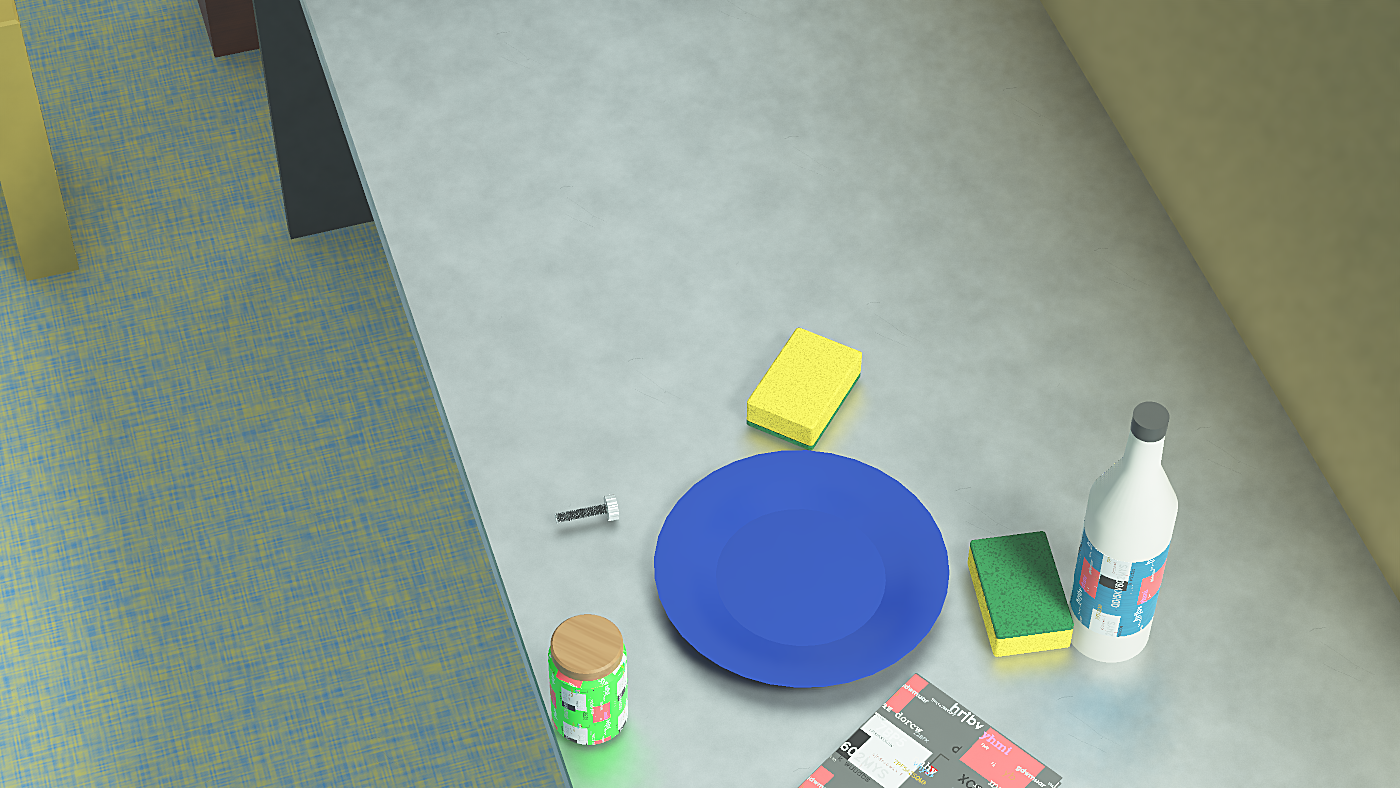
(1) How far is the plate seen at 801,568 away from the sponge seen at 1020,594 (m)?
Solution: 0.20 m
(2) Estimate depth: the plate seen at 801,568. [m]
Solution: Estimated at 2.52 m.
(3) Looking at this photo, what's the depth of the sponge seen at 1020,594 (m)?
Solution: Maybe 2.47 m.
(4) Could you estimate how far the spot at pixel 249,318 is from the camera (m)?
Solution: It's about 3.79 m away.
